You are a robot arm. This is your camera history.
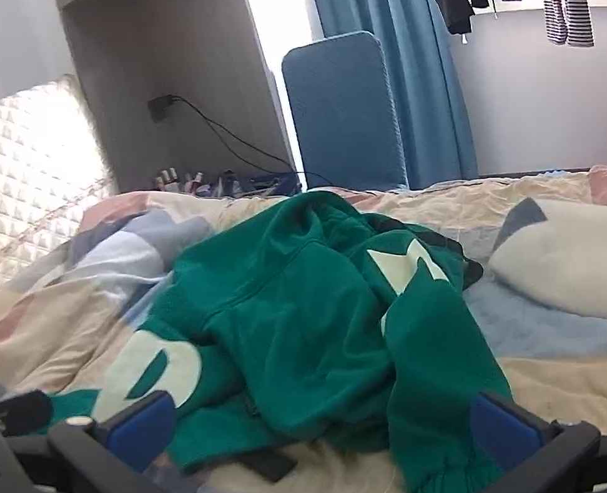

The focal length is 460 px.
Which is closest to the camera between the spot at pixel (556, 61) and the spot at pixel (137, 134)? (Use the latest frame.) the spot at pixel (137, 134)
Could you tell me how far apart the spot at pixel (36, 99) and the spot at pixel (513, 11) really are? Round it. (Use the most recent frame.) ~2.2 metres
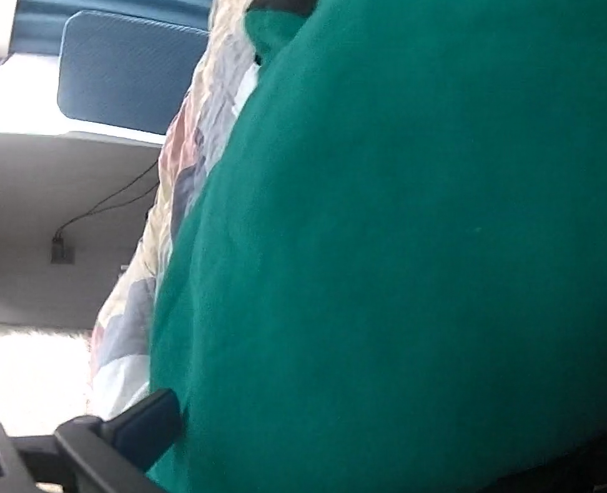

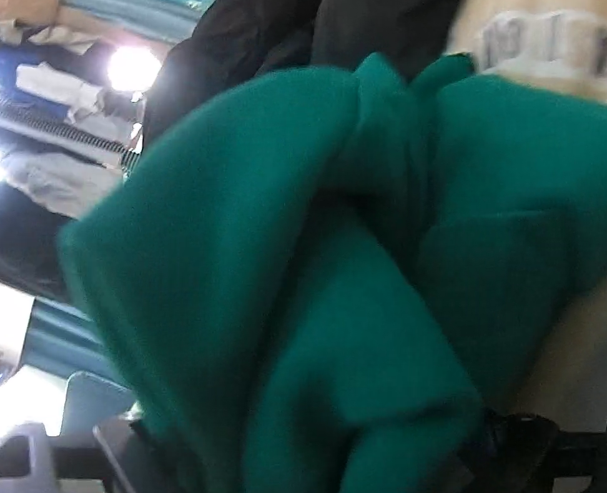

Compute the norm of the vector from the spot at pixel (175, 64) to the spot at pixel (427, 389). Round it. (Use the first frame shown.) ~1.7 metres
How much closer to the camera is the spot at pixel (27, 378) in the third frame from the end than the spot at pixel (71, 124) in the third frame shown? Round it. 1.0 metres
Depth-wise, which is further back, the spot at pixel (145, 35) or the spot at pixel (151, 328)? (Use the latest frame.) the spot at pixel (145, 35)
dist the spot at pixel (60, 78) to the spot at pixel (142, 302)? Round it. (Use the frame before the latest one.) ~0.9 metres
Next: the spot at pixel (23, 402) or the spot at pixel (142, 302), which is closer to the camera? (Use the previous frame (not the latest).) the spot at pixel (142, 302)
